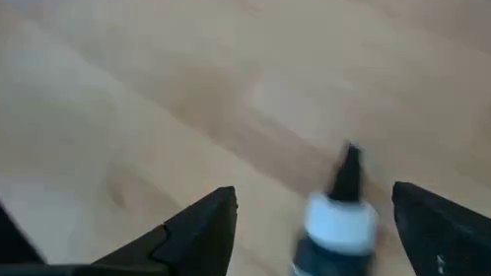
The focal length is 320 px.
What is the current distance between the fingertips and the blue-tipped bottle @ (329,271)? That's about 1.5 inches.
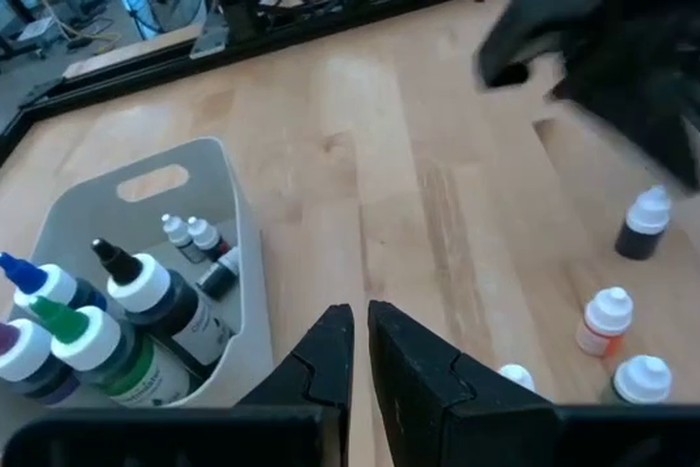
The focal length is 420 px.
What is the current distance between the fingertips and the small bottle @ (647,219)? That's about 7.9 inches.
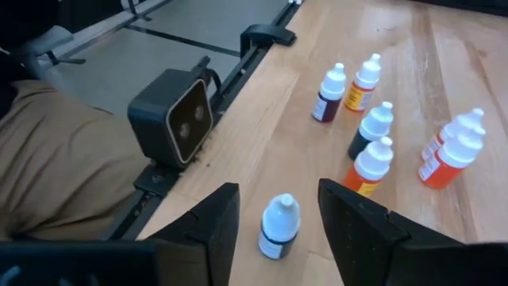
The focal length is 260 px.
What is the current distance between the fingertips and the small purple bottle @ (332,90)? That's about 4.3 inches.
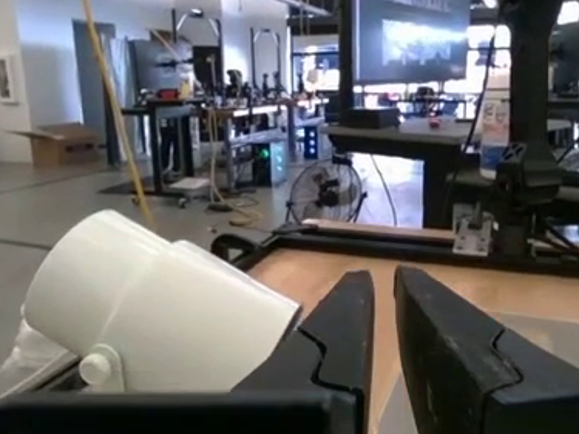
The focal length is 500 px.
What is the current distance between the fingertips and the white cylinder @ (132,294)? That's about 9.0 inches.
